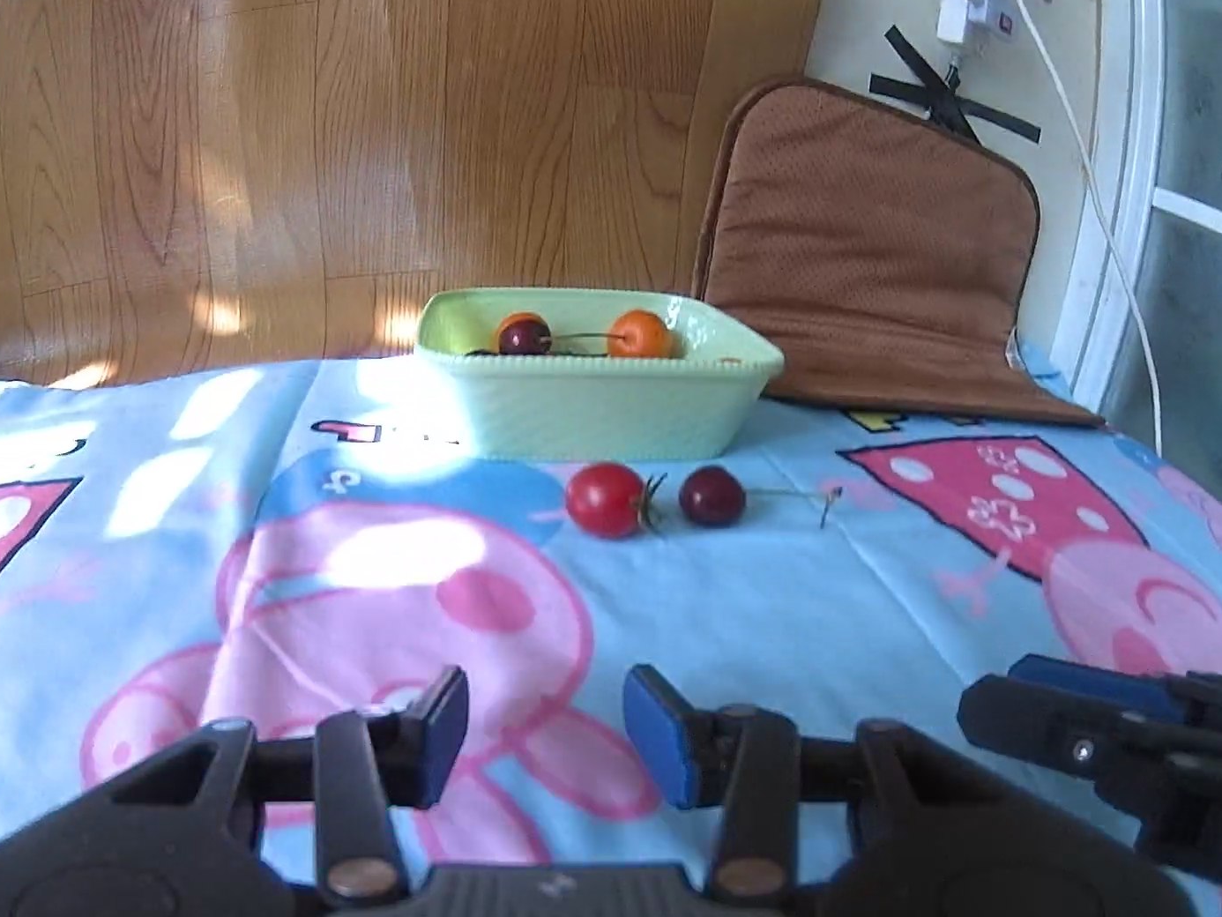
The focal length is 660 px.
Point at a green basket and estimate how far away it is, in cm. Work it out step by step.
Position in the image: (684, 406)
Edge pixels: (425, 374), (778, 374)
Span in the image = 778 - 425 = 353 px
Real span ≈ 15.8 cm
Distance from the camera = focal length · real span / span in the image = 660 · 15.8 / 353 = 29.5 cm
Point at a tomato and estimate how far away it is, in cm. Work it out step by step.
Position in the image: (640, 334)
Edge pixels: (608, 332), (672, 334)
Span in the image = √((672 - 608)² + (334 - 332)²) = 64 px
Real span ≈ 4.0 cm
Distance from the camera = focal length · real span / span in the image = 660 · 4.0 / 64 = 41.2 cm
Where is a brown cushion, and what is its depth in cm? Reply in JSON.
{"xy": [875, 242], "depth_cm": 47.1}
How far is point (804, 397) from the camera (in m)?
0.387
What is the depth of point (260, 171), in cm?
37.9
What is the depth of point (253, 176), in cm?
38.0
